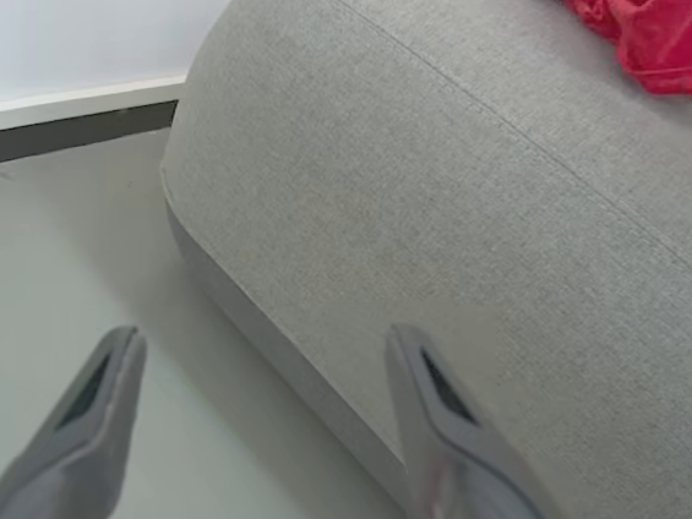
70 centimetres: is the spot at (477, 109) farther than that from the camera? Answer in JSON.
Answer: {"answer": false}
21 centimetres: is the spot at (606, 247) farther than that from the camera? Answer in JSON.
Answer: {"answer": true}
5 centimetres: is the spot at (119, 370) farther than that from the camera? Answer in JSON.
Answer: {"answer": true}
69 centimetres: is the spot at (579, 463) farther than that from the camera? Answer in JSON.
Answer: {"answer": false}
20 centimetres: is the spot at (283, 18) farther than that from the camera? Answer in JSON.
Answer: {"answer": true}
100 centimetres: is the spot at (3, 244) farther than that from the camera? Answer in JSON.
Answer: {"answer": false}
